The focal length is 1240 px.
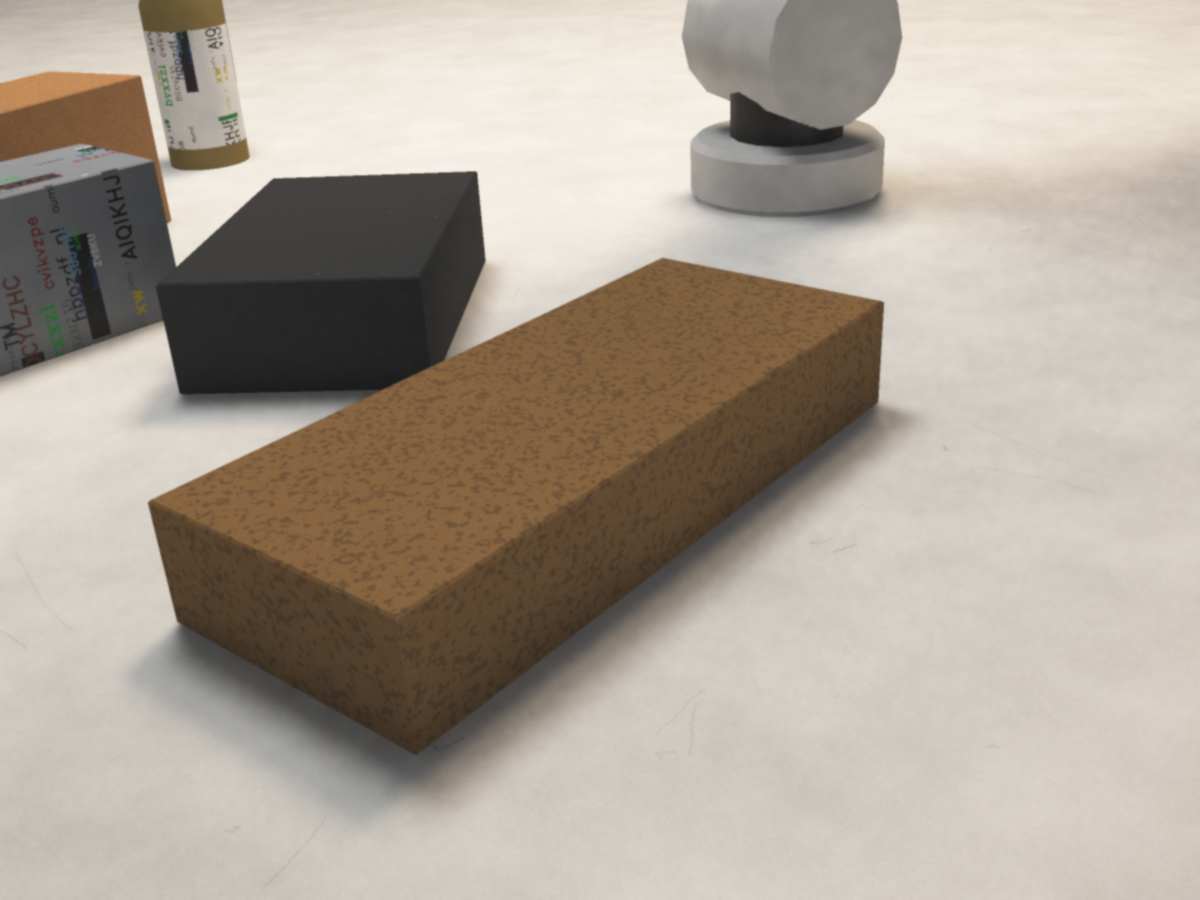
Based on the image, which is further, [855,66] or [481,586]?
[855,66]

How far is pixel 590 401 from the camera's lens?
396mm

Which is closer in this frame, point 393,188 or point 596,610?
point 596,610

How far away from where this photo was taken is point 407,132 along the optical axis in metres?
0.951

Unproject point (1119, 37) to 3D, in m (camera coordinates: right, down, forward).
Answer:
(0.487, -0.387, 1.163)

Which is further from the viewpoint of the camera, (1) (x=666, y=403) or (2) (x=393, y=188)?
(2) (x=393, y=188)

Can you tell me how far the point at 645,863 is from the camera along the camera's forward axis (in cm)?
27.8

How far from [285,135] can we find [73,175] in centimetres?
42.2

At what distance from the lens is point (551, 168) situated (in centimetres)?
83.2

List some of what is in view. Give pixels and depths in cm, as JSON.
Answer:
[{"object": "box", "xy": [327, 285], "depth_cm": 49.7}]

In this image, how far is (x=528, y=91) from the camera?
107.1cm

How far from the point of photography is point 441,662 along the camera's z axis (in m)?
0.311

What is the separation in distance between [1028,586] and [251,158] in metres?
0.701

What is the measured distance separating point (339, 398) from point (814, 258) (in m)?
0.265

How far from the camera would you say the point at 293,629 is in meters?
0.327

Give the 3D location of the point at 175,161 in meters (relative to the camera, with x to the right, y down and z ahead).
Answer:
(-0.301, -0.204, 0.879)

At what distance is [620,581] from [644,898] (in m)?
0.115

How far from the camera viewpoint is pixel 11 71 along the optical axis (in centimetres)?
130.3
